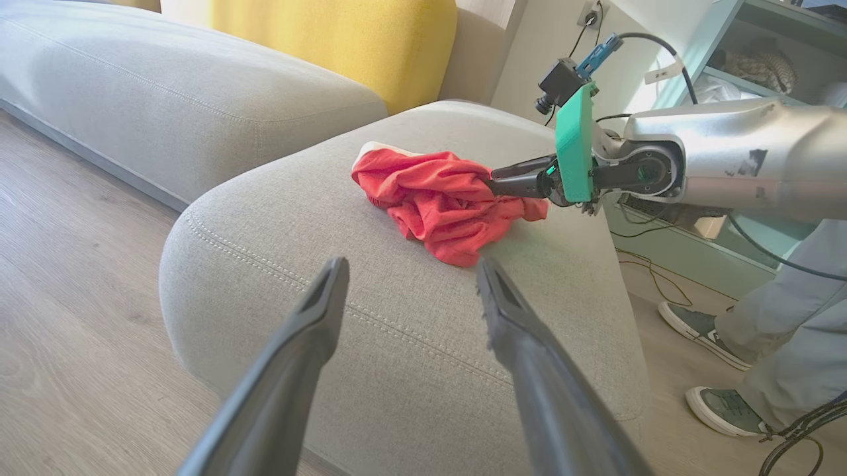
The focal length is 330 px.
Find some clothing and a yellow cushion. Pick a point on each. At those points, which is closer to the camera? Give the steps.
Clothing: at (427, 187), depth ~ 31.3 cm
Yellow cushion: at (378, 40), depth ~ 94.0 cm
Comparison: 31.3 < 94.0
Closer: clothing
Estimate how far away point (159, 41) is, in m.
0.742
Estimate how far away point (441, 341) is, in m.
0.280
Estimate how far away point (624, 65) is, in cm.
121.6
